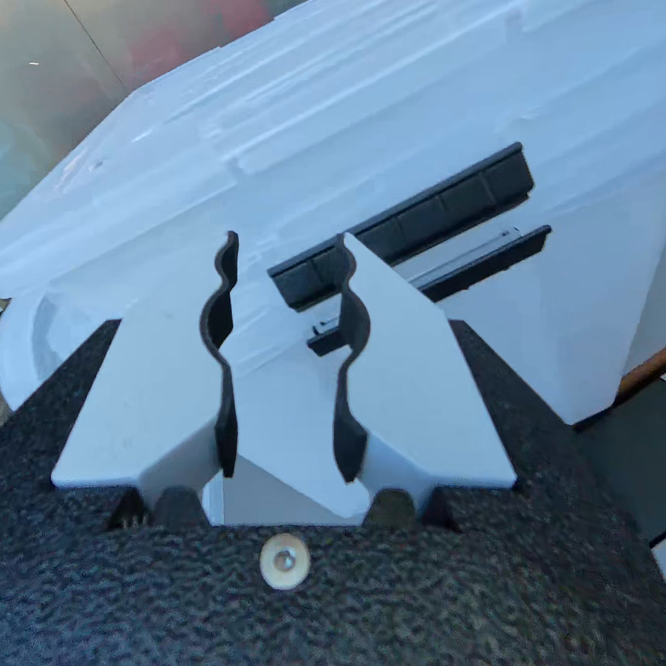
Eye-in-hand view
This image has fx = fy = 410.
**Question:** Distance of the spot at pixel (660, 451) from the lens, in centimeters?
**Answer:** 42.6 cm

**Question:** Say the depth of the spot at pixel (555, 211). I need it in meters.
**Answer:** 0.217 m

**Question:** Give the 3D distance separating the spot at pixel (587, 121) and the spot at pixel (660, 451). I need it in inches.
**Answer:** 13.9 in

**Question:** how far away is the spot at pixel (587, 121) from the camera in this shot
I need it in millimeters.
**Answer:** 191 mm

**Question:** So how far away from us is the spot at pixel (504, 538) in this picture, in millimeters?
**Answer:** 63 mm

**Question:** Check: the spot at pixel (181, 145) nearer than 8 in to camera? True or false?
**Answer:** True

